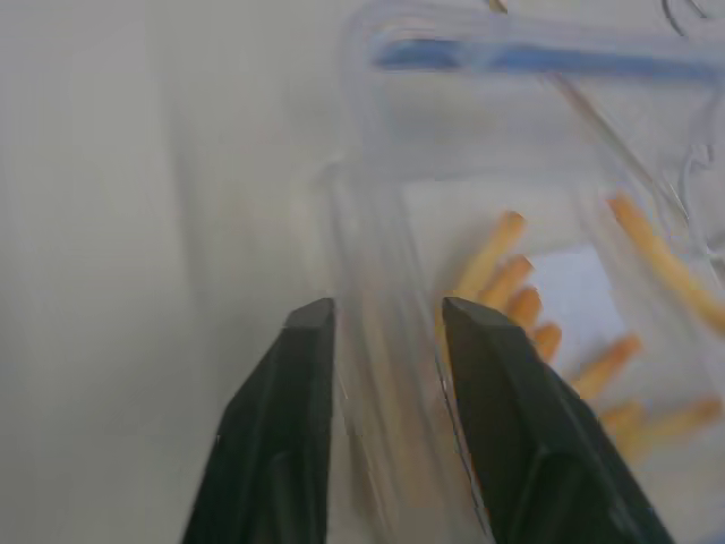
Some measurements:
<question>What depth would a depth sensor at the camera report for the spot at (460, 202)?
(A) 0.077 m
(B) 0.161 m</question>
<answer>B</answer>
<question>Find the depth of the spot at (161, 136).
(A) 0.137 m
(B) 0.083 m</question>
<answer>A</answer>
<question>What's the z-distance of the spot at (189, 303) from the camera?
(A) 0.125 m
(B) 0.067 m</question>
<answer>A</answer>
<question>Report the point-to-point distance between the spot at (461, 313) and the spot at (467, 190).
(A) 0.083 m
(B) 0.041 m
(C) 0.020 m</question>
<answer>A</answer>
